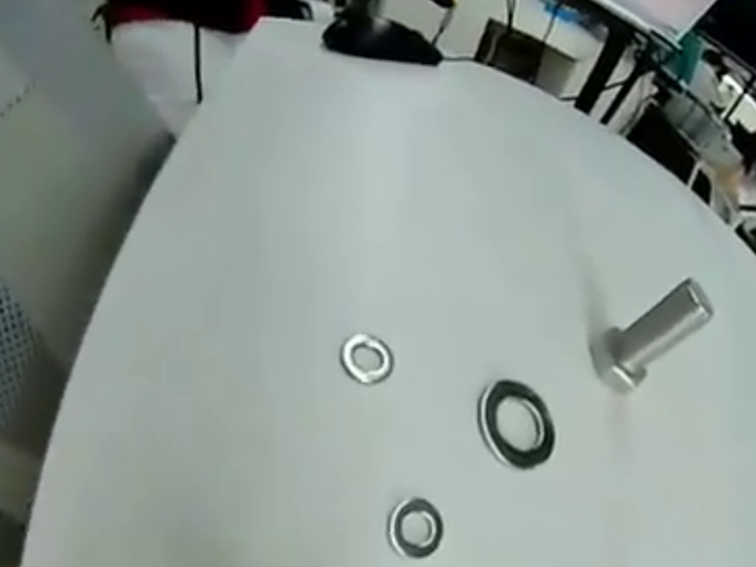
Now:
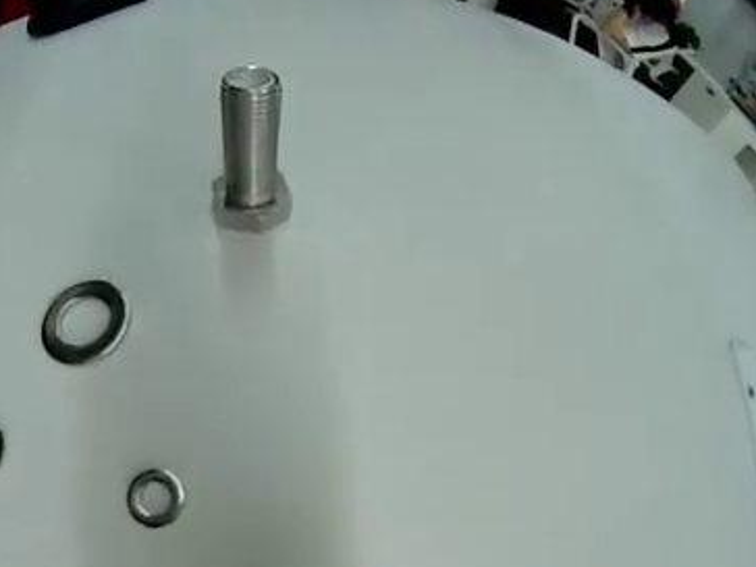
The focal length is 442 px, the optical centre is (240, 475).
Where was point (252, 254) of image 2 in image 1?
[617, 412]
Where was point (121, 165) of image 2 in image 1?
[510, 260]
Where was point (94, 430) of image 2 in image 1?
[525, 540]
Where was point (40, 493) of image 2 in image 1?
out of view
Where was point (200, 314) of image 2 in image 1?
[593, 455]
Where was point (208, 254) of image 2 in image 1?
[593, 399]
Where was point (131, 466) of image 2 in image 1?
out of view
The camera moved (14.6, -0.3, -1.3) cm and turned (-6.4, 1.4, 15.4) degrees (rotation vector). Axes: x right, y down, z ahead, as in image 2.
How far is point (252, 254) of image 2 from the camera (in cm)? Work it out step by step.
In image 1: (617, 412)
Lens distortion: too large to triangulate
Depth by eye ≈ 15.4 cm
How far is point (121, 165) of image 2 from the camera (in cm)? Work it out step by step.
In image 1: (510, 260)
Lens distortion: too large to triangulate
Depth by eye ≈ 16.3 cm
